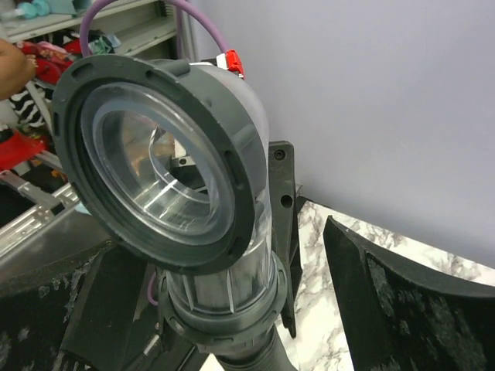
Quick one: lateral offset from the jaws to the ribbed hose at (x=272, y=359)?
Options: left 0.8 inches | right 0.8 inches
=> right 0.8 inches
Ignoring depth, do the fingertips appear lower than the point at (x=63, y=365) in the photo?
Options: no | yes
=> no
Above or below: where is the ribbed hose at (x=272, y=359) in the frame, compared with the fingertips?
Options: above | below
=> below
